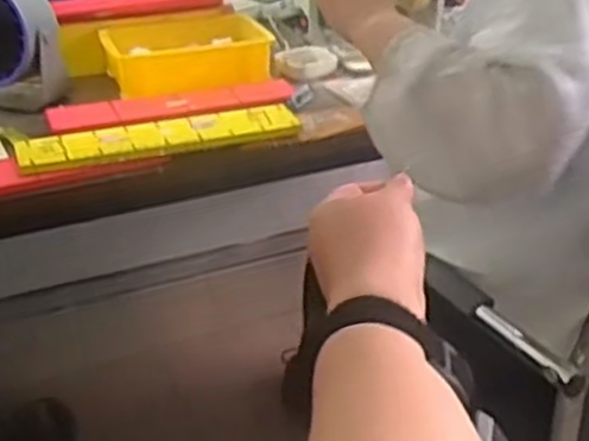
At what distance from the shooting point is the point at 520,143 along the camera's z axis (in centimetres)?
74.1

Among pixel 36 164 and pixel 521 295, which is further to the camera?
pixel 36 164

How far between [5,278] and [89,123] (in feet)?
1.467

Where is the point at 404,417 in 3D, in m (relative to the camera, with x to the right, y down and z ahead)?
(0.042, 0.076, 0.327)

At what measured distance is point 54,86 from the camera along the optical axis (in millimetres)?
1231

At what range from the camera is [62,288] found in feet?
5.296

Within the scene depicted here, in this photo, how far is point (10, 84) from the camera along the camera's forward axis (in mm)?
1276

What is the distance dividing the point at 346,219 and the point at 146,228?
1272 mm

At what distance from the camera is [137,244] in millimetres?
1676

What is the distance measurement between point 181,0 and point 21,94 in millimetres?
296

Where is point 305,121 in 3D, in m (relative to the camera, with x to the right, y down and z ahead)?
(0.015, -0.129, 1.133)

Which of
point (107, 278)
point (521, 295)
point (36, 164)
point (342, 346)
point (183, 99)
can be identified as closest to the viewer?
point (342, 346)

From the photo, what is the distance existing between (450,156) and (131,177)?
1.521 ft

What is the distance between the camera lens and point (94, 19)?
133.6 cm

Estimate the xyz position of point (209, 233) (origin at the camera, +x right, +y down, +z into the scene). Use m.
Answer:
(-0.175, 0.028, 1.792)

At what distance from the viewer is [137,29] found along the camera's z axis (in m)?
1.340

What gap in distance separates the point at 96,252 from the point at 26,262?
0.143 meters

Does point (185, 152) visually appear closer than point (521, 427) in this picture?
No

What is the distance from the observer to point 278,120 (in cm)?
110.9

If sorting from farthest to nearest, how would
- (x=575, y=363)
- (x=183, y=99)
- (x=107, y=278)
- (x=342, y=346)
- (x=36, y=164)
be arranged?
(x=107, y=278), (x=183, y=99), (x=36, y=164), (x=575, y=363), (x=342, y=346)

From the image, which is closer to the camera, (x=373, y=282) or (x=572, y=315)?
(x=373, y=282)

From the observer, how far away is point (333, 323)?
39.0cm

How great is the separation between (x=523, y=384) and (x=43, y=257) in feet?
3.157
